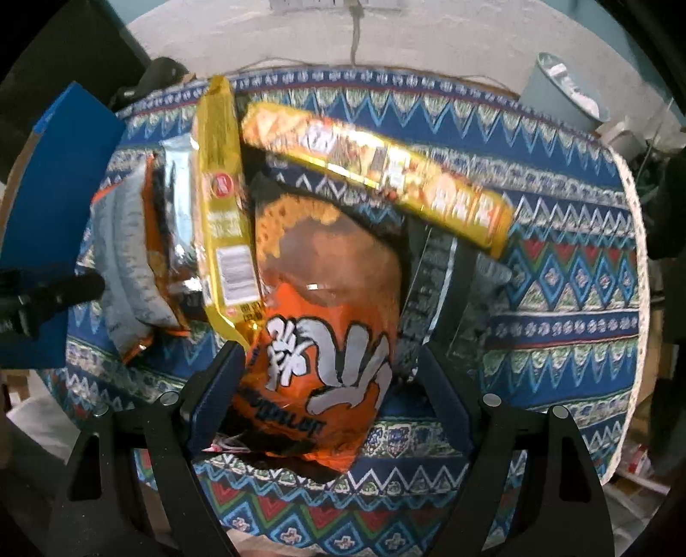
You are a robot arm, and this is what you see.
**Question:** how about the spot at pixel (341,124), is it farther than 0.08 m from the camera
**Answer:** Yep.

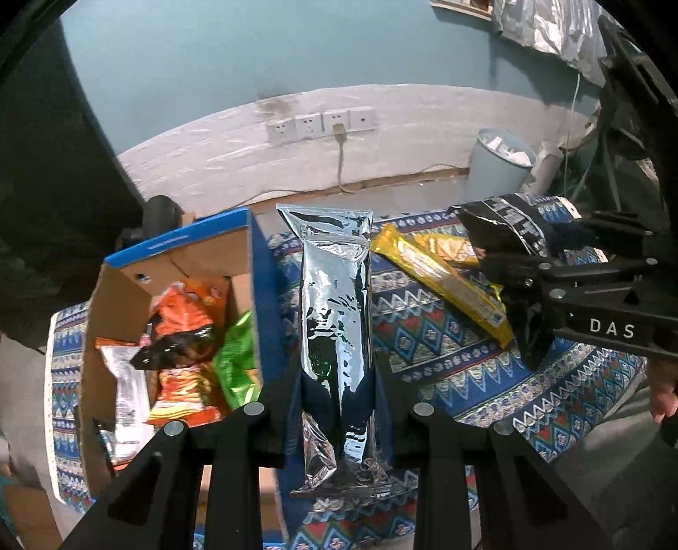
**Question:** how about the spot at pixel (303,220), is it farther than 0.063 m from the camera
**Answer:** Yep.

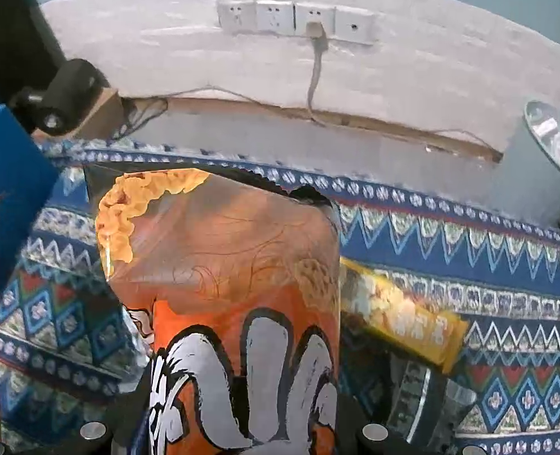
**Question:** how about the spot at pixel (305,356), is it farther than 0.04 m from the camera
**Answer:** Yep.

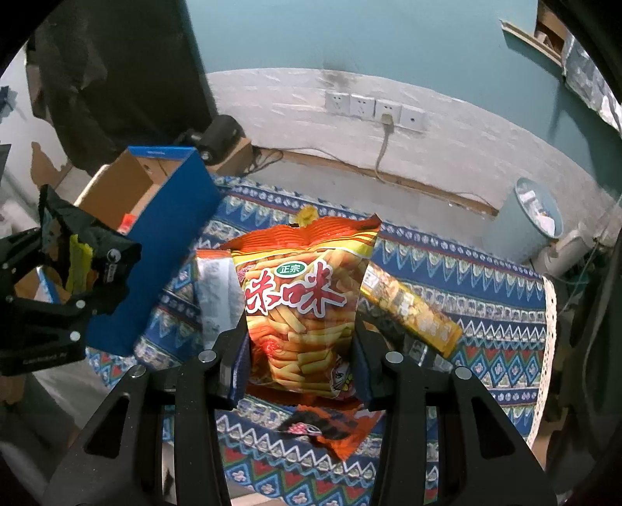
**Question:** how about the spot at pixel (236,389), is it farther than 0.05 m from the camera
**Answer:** Yep.

